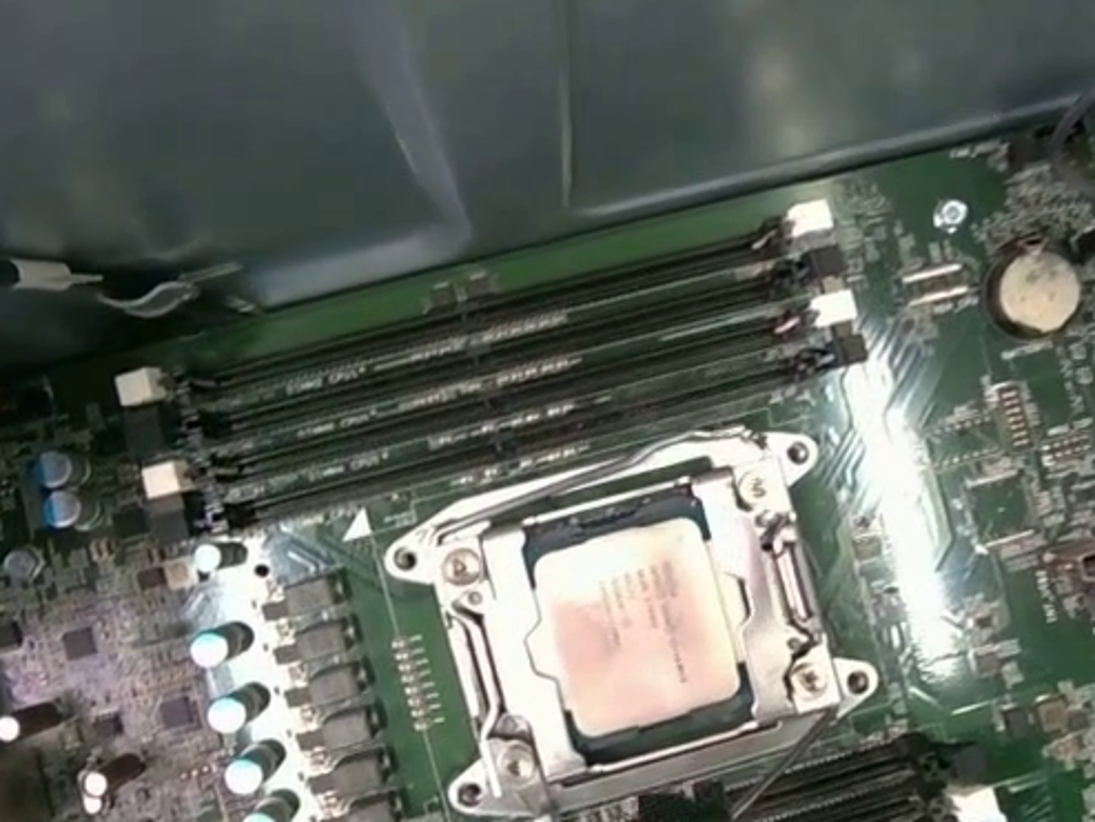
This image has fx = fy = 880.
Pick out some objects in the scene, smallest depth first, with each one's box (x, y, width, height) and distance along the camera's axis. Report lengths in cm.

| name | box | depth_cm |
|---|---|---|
| cylindrical capacitor | [80, 753, 66, 47] | 18.4 |
| cylindrical capacitor | [42, 490, 62, 40] | 18.8 |
| cylindrical capacitor | [31, 450, 60, 42] | 18.8 |
| cylindrical capacitor | [206, 685, 64, 48] | 18.9 |
| cylindrical capacitor | [224, 740, 62, 58] | 19.0 |
| cylindrical capacitor | [188, 623, 67, 46] | 19.0 |
| cylindrical capacitor | [191, 541, 57, 35] | 19.1 |
| cylindrical capacitor | [2, 545, 45, 40] | 19.3 |
| metal CPU socket bracket | [386, 428, 492, 390] | 19.7 |
| black RAM slot | [202, 281, 592, 153] | 20.0 |
| black RAM slot | [195, 222, 590, 168] | 20.3 |
| black RAM slot | [213, 323, 574, 160] | 20.3 |

